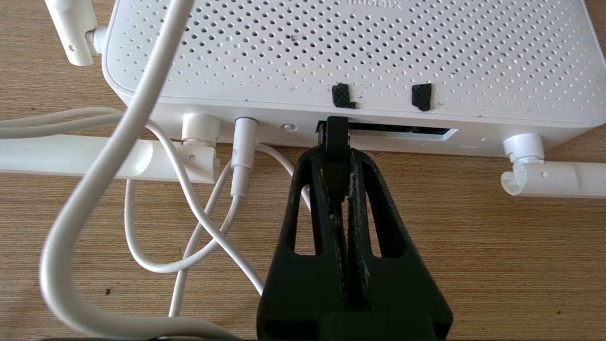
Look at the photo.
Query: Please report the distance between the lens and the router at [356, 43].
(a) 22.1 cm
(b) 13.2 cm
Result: b
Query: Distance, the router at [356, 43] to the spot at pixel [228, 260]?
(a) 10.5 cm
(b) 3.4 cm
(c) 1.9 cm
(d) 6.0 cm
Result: a
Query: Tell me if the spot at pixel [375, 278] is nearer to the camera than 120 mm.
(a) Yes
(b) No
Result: a
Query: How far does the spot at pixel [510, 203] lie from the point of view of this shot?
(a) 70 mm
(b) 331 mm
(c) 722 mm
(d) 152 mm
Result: d
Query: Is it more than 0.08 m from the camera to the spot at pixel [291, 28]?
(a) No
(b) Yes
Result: b
